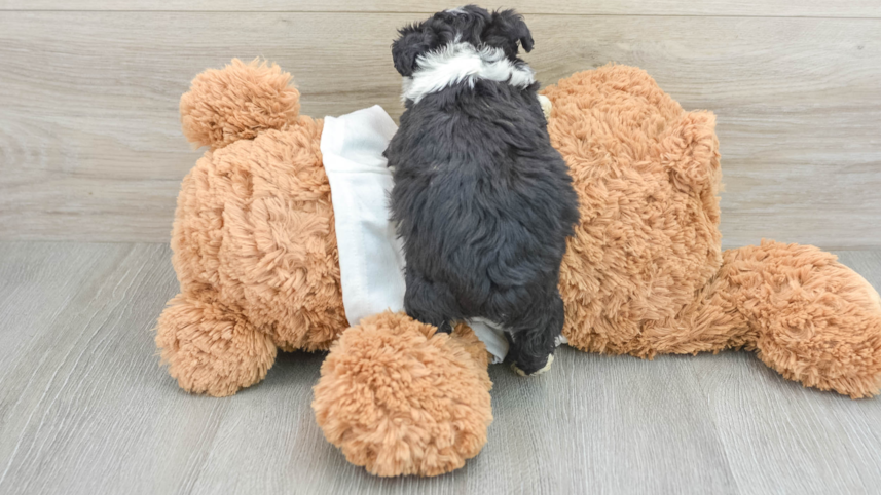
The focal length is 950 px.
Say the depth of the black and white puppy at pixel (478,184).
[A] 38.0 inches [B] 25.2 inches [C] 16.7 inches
B
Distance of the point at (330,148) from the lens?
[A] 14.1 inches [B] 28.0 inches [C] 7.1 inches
B
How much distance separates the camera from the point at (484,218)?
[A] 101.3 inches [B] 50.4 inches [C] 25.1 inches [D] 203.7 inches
C
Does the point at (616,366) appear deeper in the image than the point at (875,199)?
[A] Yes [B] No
B
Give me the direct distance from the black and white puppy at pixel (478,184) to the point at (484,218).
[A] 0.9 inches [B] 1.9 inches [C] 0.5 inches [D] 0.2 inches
A
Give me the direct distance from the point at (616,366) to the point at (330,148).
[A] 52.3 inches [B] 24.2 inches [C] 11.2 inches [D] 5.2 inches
C
